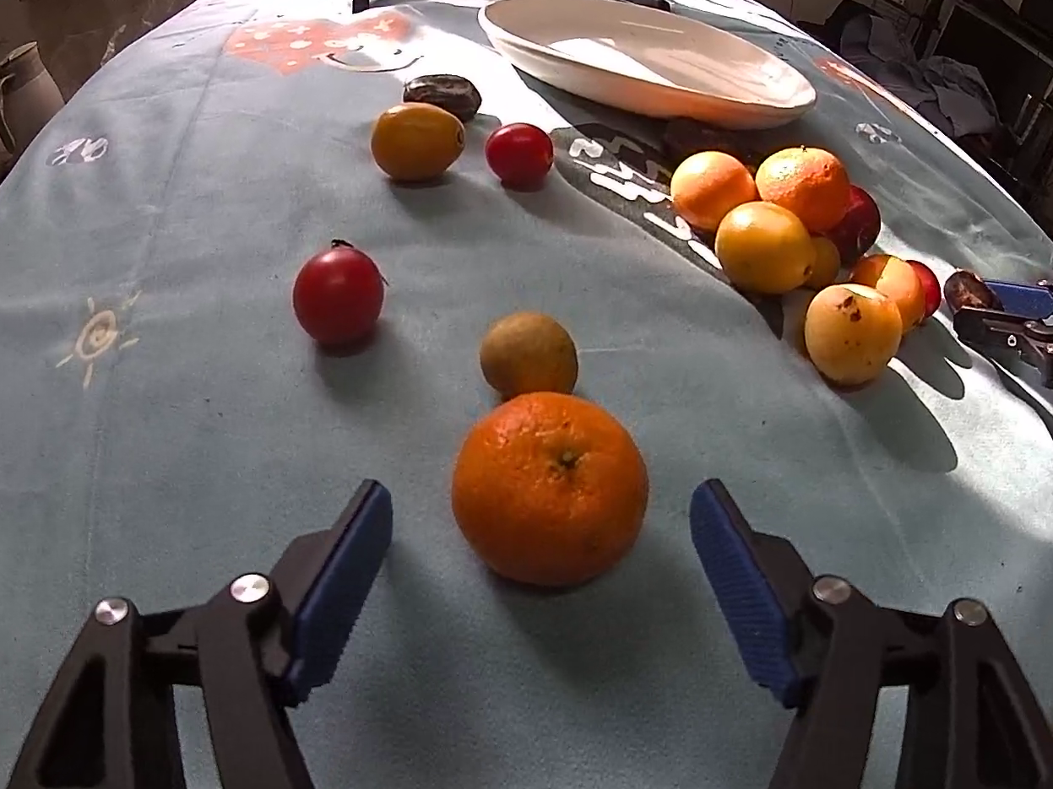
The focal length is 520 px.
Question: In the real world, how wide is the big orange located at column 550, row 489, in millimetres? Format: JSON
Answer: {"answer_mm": 42}

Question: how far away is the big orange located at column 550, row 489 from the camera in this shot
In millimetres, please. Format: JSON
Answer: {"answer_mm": 102}

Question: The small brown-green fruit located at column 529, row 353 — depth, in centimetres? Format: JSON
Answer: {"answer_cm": 14.3}

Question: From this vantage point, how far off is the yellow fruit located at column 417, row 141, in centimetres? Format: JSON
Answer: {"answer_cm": 20.8}

